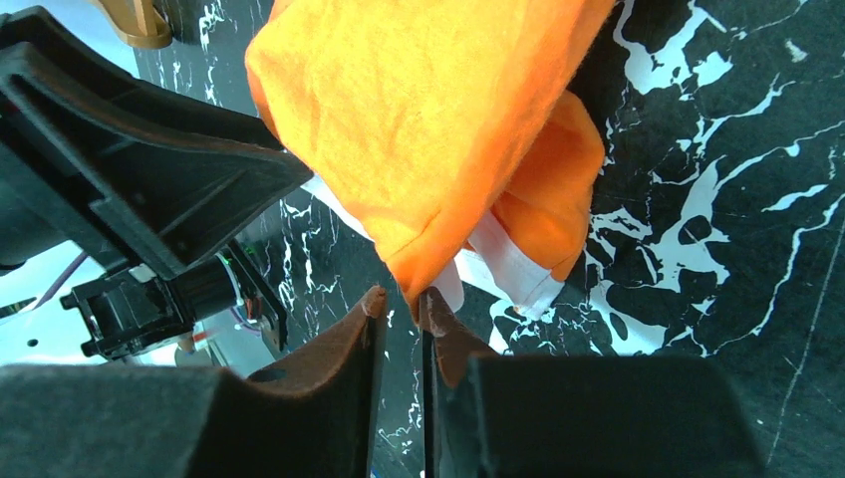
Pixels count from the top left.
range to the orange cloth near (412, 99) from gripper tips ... 6 cm
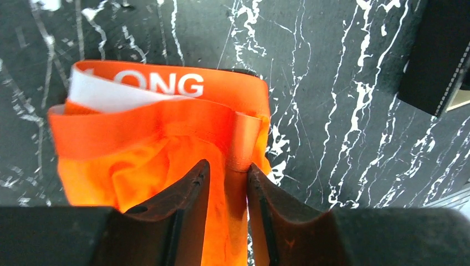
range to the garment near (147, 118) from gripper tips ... 6 cm
